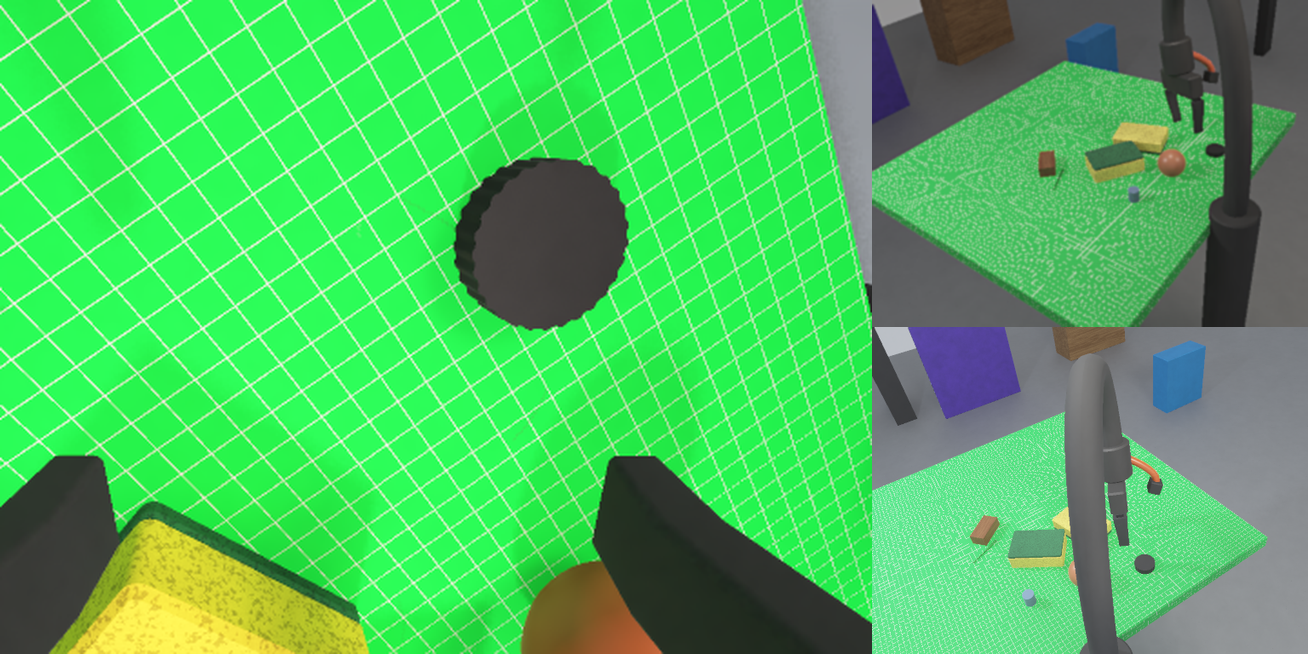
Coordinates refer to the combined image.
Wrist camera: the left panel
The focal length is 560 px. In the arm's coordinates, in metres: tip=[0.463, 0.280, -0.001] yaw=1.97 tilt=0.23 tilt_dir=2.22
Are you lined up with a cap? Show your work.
Cap: pixel (542, 242)
Going straight down, the gripper lands at: (316, 390)
Offset right in the picture ≈ 0.051 m
Offset up in the picture ≈ 0.038 m
Picture right, in the arm's axes = (cos(yaw), sin(yaw)) = (cos(1.97), sin(1.97)) = (-0.389, 0.921)
Picture up, in the arm's axes = (-sin(yaw), cos(yaw)) = (-0.921, -0.389)
Move = offset right × picture right + offset up × picture up = 0.051 × (-0.389, 0.921) + 0.038 × (-0.921, -0.389) = (-0.055, 0.032) m
Goal = tip + move = (0.463, 0.280) + (-0.055, 0.032) = (0.408, 0.312) m
Length of the move = √((-0.055)² + 0.032²) = 0.064 m
Lined up (within 0.02 m)? 0.064 ≥ 0.02, so no
